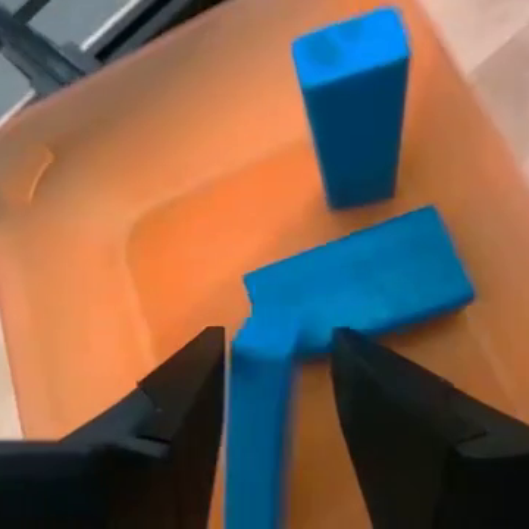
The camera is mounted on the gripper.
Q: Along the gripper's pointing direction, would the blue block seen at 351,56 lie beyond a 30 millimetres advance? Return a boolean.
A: false
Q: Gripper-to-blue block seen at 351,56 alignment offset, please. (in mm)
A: 15 millimetres right, then 64 millimetres up
